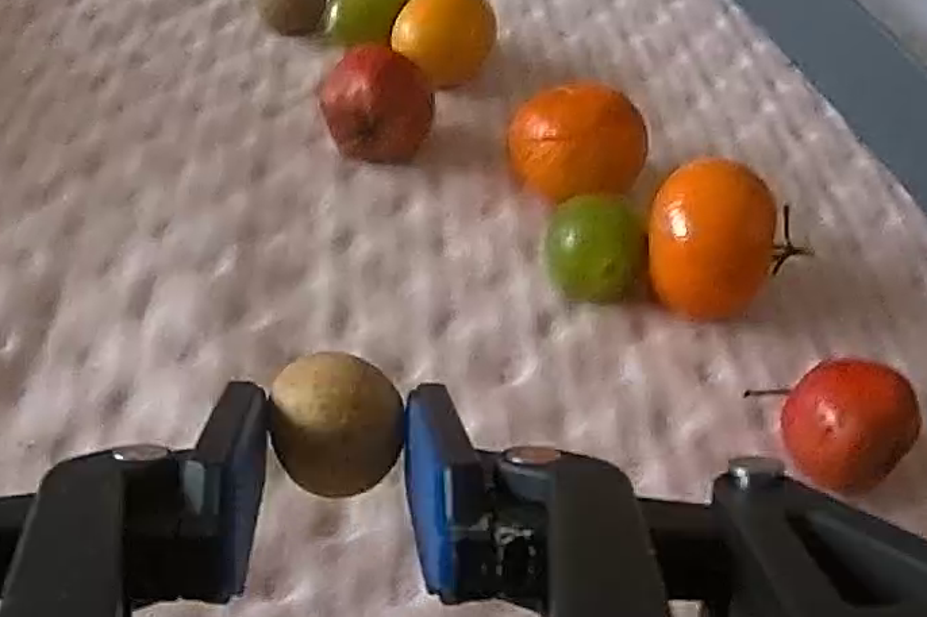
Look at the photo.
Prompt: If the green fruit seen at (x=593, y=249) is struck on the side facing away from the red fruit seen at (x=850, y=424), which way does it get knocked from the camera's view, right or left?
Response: Right

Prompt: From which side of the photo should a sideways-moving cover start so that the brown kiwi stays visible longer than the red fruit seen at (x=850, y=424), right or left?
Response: Right

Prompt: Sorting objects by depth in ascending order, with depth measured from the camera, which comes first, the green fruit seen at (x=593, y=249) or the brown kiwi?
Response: The brown kiwi

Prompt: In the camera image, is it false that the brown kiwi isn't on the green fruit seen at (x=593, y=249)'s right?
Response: No

